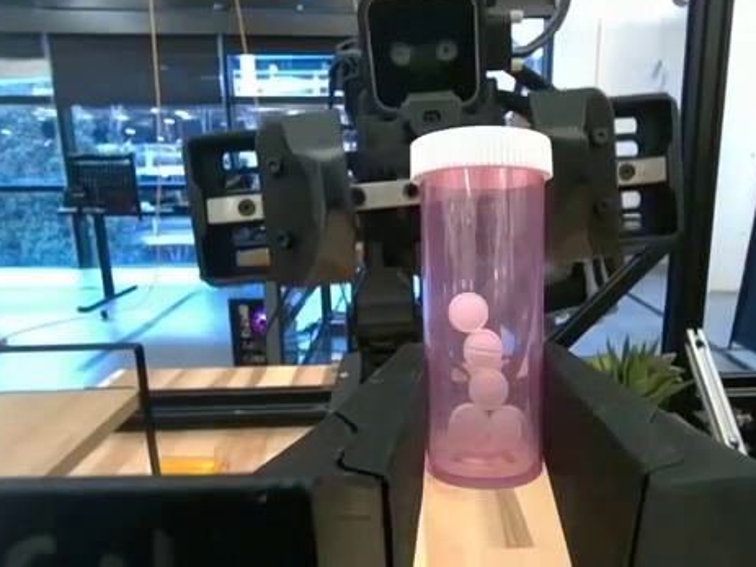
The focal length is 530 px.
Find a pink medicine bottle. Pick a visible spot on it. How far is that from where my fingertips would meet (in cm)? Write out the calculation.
Where the fingertips would meet: pixel (477, 370), depth ~ 11.0 cm
Pink medicine bottle: pixel (482, 165), depth ~ 8.5 cm
Forward = object depth - fingertip depth = 8.5 - 11.0 = -2.5 cm
Right of the fingertips ~ -0.1 cm
Down from the fingertips ~ -3.7 cm
Distance = sqrt(forward**2 + right**2 + down**2) = sqrt((-2.5)**2 + (-0.1)**2 + (-3.7)**2) = 4.5 cm
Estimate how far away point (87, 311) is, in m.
3.518
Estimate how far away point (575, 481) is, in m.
0.080
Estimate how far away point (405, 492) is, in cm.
7.4
